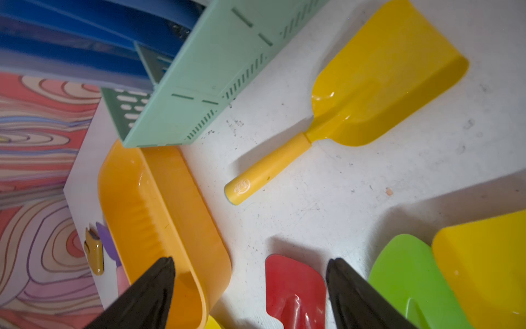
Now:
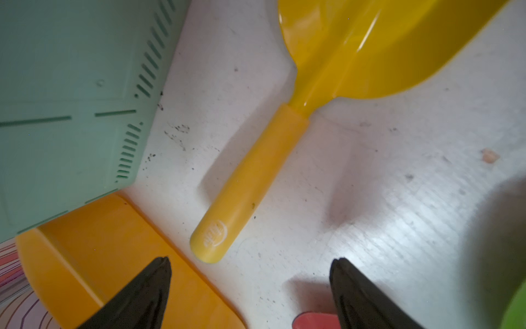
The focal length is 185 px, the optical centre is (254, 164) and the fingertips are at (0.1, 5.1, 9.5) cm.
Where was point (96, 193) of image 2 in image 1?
[173, 141]
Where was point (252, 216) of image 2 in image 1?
[264, 187]
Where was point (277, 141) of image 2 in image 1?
[292, 149]
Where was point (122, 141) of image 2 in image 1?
[202, 117]
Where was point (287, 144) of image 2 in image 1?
[297, 152]
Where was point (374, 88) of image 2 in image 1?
[347, 140]
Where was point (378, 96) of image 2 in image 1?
[347, 145]
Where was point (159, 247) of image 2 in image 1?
[193, 191]
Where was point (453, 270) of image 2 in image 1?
[361, 249]
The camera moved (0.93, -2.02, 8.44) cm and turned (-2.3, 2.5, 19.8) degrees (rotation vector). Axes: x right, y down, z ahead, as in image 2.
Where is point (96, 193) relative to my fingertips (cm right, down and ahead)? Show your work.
In image 1: (173, 141)
Lens distortion: small
Without the rotation = (173, 141) rotated by (2.3, -2.5, -19.8) degrees = (159, 164)
Disparity in x = 159 - 96 = 63 px
Pixels from centre = 159 - 254 = -95 px
Depth = (focal length * move right - pixels from centre * move ahead) / disparity = (185 * 0.93 - (-95) * 8.44) / 63 = (172.05 - (-801.8)) / 63 = 973.85 / 63 = 15.5 cm
Right of the camera = (x - centre x) * depth / focal length = (96 - 254) * 15.5 / 185 = -13.2 cm
Down from the camera = (y - centre y) * depth / focal length = (193 - 164) * 15.5 / 185 = 2.4 cm
From the fingertips = (right, down, depth) - fingertips = (-13.2, 2.4, 15.5) - (0.1, 5.1, 9.5) = (-13.3, -2.7, 6.0) cm
Would the fingertips close on that exact spot? no
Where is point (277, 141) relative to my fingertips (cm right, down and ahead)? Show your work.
In image 1: (292, 149)
Lens distortion: small, but non-square pixels can throw off triangulation
Estimated depth ≈ 9.3 cm
Right of the camera = (x - centre x) * depth / focal length = (277 - 254) * 9.3 / 185 = 1.2 cm
Down from the camera = (y - centre y) * depth / focal length = (141 - 164) * 9.3 / 185 = -1.2 cm
From the fingertips = (right, down, depth) - fingertips = (1.2, -1.2, 9.3) - (0.1, 5.1, 9.5) = (1.1, -6.3, -0.2) cm
Would the fingertips close on that exact spot? no
